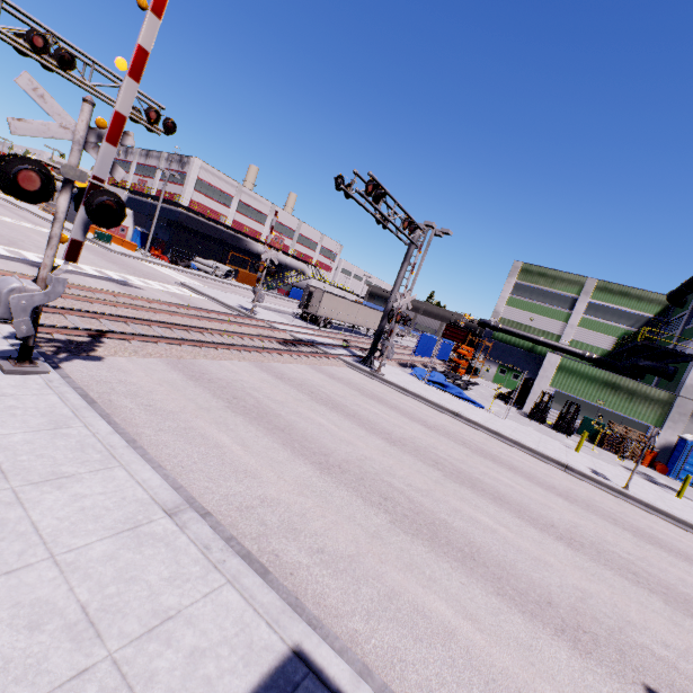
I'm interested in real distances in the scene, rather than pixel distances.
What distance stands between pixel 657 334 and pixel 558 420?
814 inches

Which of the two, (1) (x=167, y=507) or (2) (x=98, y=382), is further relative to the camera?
(2) (x=98, y=382)

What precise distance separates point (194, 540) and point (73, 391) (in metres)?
4.34

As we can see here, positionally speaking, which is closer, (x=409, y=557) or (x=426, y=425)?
(x=409, y=557)

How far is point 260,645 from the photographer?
3.52m

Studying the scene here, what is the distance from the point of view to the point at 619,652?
5.71 m

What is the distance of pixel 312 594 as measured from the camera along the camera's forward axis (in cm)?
466

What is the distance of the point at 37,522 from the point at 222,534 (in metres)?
2.09

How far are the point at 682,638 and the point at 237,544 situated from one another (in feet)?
27.1

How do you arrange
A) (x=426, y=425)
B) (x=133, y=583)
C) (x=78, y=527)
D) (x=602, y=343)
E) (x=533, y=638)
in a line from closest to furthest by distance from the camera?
(x=133, y=583) → (x=78, y=527) → (x=533, y=638) → (x=426, y=425) → (x=602, y=343)

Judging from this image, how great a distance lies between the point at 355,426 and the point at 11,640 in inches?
361

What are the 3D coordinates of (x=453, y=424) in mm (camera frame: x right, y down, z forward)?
(4907, 3569, 16665)

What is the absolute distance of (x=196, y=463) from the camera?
649cm

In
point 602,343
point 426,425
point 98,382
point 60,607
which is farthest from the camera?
point 602,343

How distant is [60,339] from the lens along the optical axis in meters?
9.38

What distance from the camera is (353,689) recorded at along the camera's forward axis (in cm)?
342

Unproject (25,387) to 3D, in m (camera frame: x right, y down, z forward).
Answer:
(-5.75, 0.73, 6.38)

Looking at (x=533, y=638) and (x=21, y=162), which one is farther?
(x=21, y=162)

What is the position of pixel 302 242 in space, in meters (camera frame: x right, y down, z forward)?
(-9.17, -21.55, 74.64)

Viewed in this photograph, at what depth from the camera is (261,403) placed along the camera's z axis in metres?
10.5

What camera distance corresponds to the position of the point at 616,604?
23.0 ft

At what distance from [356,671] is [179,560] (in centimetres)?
225

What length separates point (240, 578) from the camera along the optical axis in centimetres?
414
